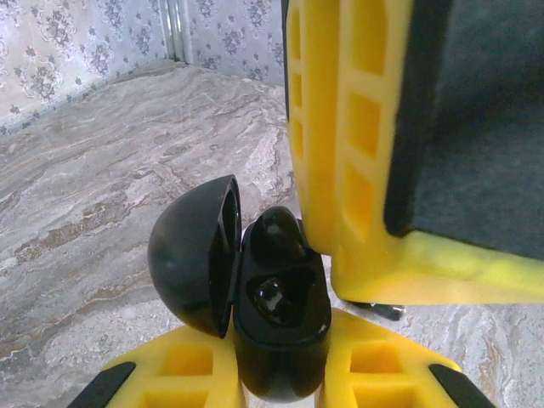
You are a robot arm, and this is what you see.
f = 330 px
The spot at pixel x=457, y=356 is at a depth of 0.272 metres.
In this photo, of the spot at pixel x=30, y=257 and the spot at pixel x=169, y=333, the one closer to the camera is the spot at pixel x=169, y=333.
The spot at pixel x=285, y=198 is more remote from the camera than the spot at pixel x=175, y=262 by 0.340 metres.
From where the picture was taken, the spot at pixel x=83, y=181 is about 0.401 metres away.
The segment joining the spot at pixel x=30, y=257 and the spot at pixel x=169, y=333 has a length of 0.326 metres.
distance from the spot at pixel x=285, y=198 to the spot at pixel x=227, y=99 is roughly 0.265 metres
